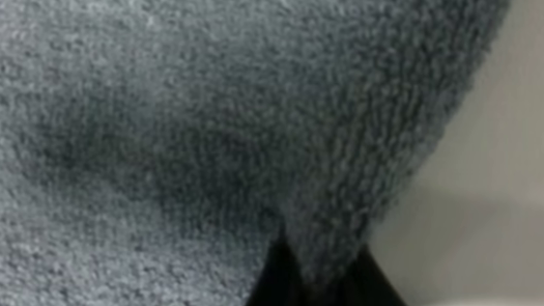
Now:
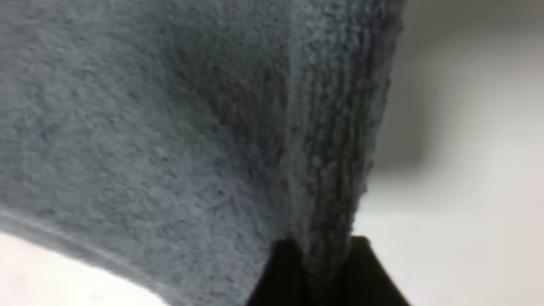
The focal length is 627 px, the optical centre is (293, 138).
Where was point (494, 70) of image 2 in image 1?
out of view
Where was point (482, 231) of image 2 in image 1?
out of view
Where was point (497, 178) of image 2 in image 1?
out of view
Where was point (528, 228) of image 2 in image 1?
out of view
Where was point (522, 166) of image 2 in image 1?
out of view
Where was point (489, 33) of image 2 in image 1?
out of view
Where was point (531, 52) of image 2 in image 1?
out of view
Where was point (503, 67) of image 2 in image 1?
out of view
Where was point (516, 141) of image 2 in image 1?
out of view
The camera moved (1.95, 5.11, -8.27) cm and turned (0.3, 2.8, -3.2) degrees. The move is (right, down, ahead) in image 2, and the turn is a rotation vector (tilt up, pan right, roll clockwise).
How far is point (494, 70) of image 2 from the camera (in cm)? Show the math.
Same point in image 1: out of view, so can't triangulate
Estimated depth: about 18.3 cm
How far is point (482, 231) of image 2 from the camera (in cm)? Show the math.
Same point in image 1: out of view, so can't triangulate
Estimated depth: about 19.8 cm
